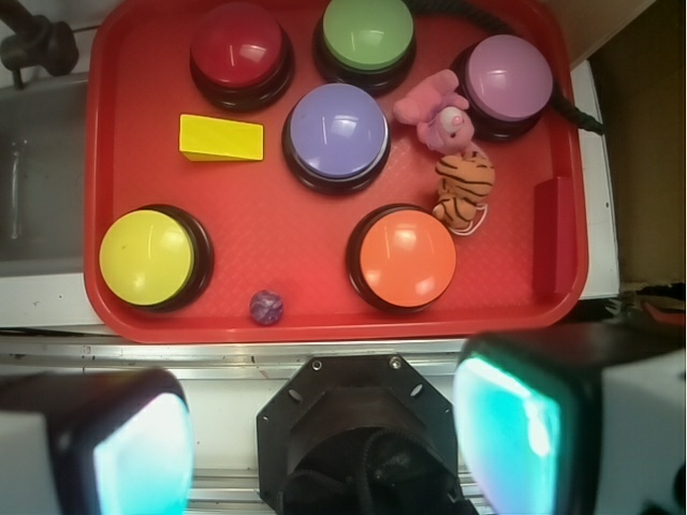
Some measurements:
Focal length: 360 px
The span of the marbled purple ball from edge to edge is 24 millimetres.
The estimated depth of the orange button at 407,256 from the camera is 258 millimetres.
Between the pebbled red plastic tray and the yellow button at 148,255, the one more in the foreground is the yellow button.
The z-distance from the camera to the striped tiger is 254 millimetres.
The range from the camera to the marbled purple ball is 262 millimetres.
